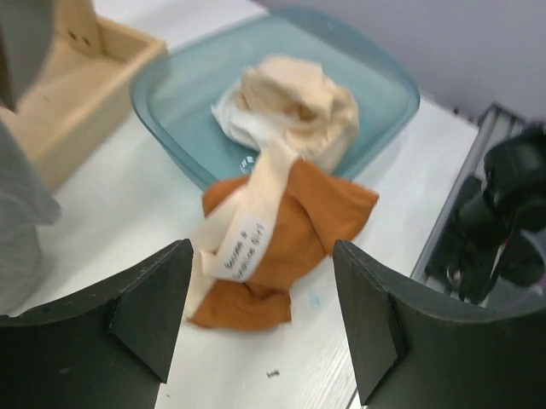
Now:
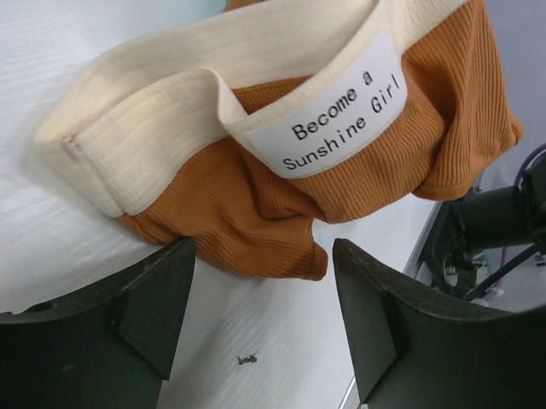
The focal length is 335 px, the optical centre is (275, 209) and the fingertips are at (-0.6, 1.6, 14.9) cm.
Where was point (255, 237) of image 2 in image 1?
[252, 310]
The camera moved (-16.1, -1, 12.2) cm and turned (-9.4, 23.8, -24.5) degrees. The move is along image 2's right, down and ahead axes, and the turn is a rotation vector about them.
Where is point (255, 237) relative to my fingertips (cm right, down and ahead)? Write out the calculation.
Match in image 1: (252, 310)
Lens distortion: small
Corrected for the turn = (252, 310) rotated by (9.4, -23.8, 24.5) degrees = (72, 211)
Disparity in x = 72 − 255 = -183 px
Pixels from centre = 72 − 275 = -203 px
Depth = (focal length × move right − pixels from centre × move ahead) / disparity = (335 × (-16.1) − (-203) × 12.2) / (-183) = (-5393.5 − (-2476.6)) / (-183) = -2916.9 / (-183) = 15.9 cm
Right of the camera = (x − centre x) × depth / focal length = (255 − 275) × 15.9 / 335 = -0.9 cm
Down from the camera = (y − centre y) × depth / focal length = (237 − 209) × 15.9 / 335 = 1.3 cm
Offset = (right, down, depth) − fingertips = (-0.9, 1.3, 15.9) − (-0.6, 1.6, 14.9) = (-0.3, -0.3, 1.0) cm
Would closing now pinch that exact spot? maybe
